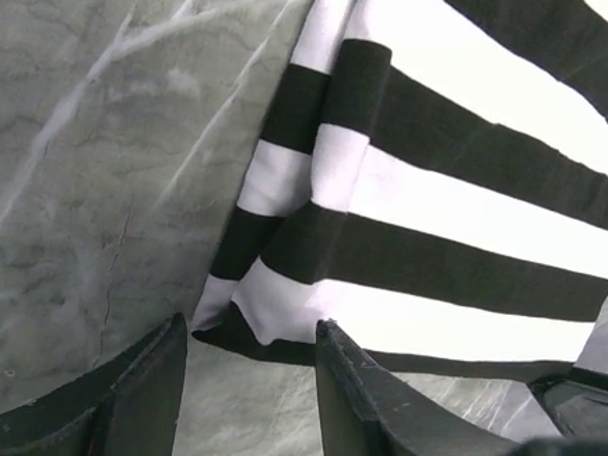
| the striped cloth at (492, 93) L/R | Right. |
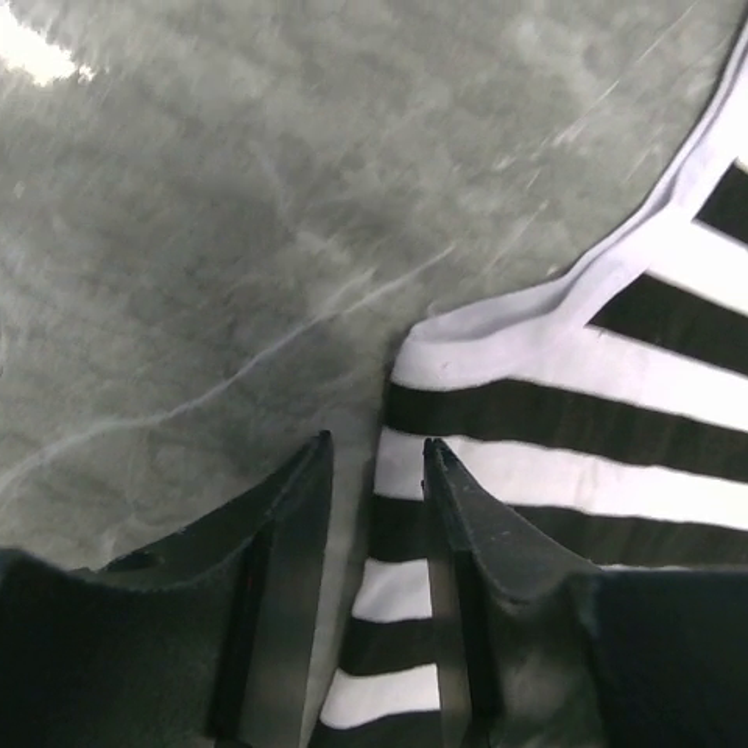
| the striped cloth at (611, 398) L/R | Right. |
